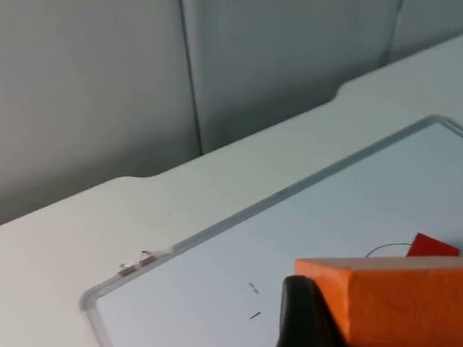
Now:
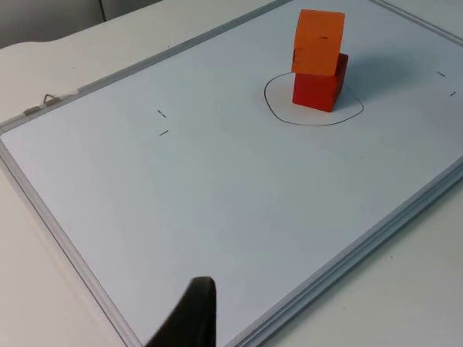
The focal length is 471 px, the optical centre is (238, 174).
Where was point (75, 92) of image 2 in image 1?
[170, 250]
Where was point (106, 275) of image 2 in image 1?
out of view
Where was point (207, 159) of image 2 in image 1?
out of view
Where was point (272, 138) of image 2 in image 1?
hidden
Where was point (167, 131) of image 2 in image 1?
[259, 313]
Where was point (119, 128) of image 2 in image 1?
[211, 303]
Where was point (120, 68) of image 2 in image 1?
[213, 219]
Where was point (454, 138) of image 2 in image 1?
out of view
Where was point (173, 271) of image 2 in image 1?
out of view
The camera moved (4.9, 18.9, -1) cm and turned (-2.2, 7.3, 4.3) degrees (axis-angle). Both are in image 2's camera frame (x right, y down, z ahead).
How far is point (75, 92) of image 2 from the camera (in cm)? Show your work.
Same point in image 1: (170, 250)
Lens distortion: small
Corrected for the turn = (170, 250) rotated by (2.2, -7.3, -4.3) degrees = (113, 241)
Disparity in y = 241 − 92 = 149 px
Pixels from centre = 241 − 174 = 67 px
Depth = (focal length × move down − pixels from centre × move ahead) / disparity = (471 × 18.9 − 67 × (-1)) / 149 = (8901.9 − (-67)) / 149 = 8968.9 / 149 = 60.2 cm
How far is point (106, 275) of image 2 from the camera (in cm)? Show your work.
Same point in image 1: out of view, so can't triangulate
Depth ≈ 43.6 cm
